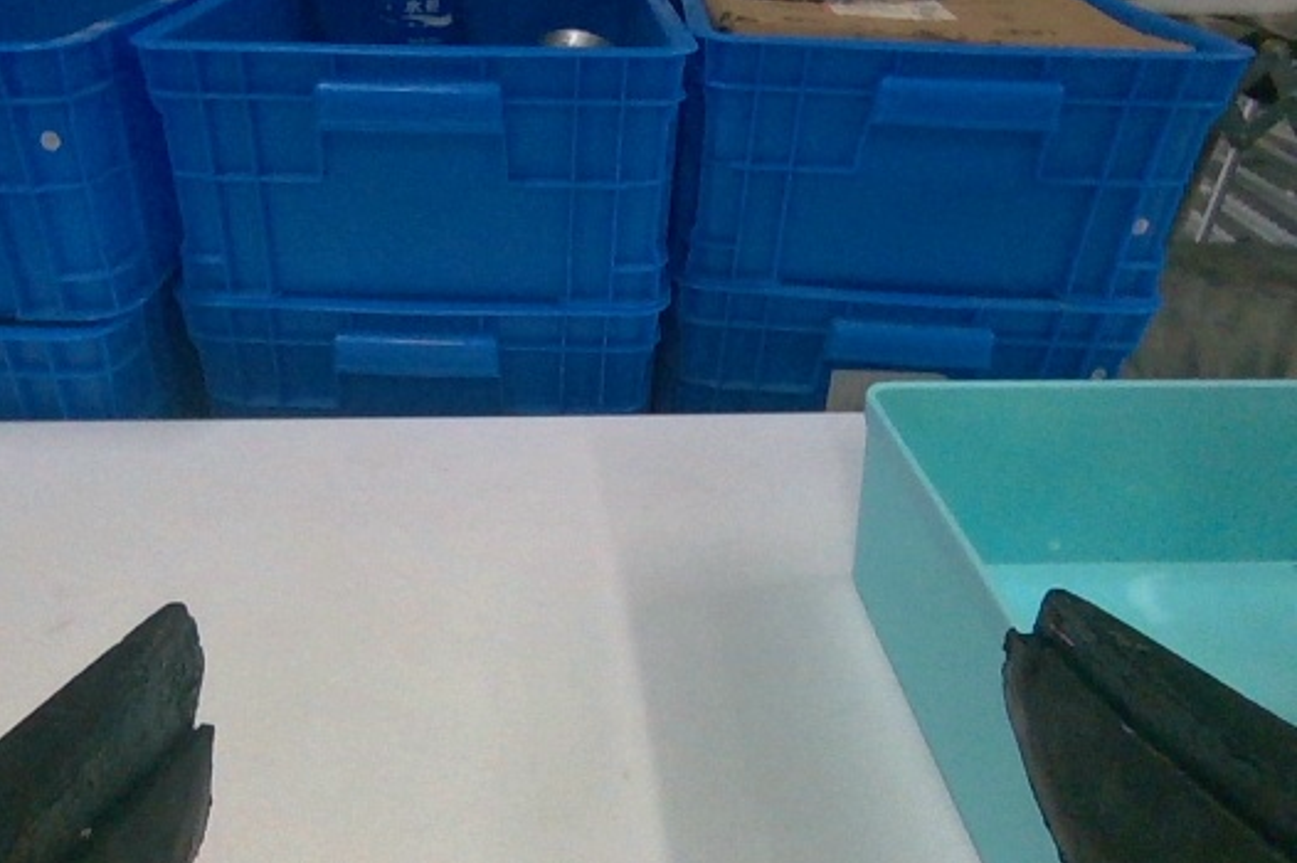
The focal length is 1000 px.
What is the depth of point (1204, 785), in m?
0.08
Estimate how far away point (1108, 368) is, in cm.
66.7
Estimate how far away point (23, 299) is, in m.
0.58
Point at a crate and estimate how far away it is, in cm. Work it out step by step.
Position in the image: (494, 168)
Opposite edges: (166, 126), (674, 126)
Span in pixels = 674 − 166 = 508 px
Physical span ≈ 29.1 cm
Distance from the camera = focal length × physical span / span in pixels = 1000 × 29.1 / 508 = 57.3 cm
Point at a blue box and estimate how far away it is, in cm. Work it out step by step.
Position in the image: (849, 163)
Opposite edges: (693, 117), (1205, 140)
Span in pixels = √((1205 − 693)² + (140 − 117)²) = 513 px
Physical span ≈ 30.8 cm
Distance from the camera = focal length × physical span / span in pixels = 1000 × 30.8 / 513 = 60.0 cm
